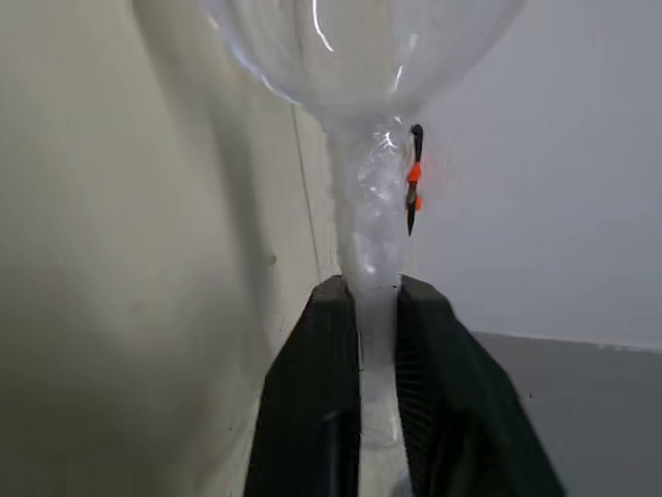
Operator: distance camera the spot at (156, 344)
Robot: 8.3 centimetres
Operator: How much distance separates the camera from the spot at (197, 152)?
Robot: 9.4 centimetres
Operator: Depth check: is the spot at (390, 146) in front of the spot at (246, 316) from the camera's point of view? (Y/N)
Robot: Y
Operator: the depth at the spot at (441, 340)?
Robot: 6.8 centimetres
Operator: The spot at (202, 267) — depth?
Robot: 9.5 centimetres
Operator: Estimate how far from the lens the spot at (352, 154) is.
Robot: 7.8 centimetres
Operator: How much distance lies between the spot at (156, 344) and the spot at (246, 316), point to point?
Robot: 3.3 centimetres
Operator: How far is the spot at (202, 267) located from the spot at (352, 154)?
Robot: 4.4 centimetres
